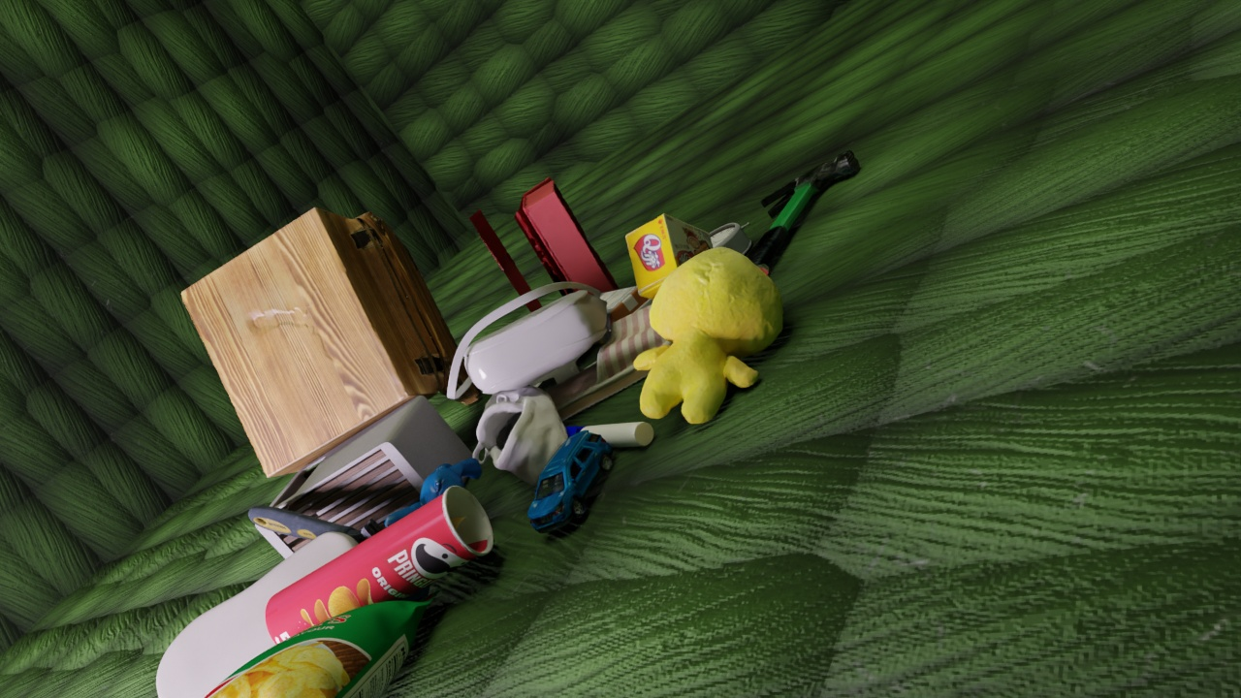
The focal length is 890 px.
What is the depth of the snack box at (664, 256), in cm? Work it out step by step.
Edge pixels: (638, 292), (708, 233)
Physical size ≈ 11.1 cm
Size in the image = √((708 − 638)² + (292 − 233)²) = 92 px
Depth = focal length × physical size / size in the image = 890 × 11.1 / 92 = 107.4 cm
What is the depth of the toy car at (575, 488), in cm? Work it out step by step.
Edge pixels: (598, 434), (540, 533)
Physical size ≈ 10.7 cm
Size in the image = √((598 − 540)² + (533 − 434)²) = 115 px
Depth = focal length × physical size / size in the image = 890 × 10.7 / 115 = 82.8 cm
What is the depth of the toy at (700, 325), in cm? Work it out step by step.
Edge pixels: (708, 249), (708, 421)
Physical size ≈ 16.5 cm
Size in the image = 421 − 249 = 172 px
Depth = focal length × physical size / size in the image = 890 × 16.5 / 172 = 85.4 cm
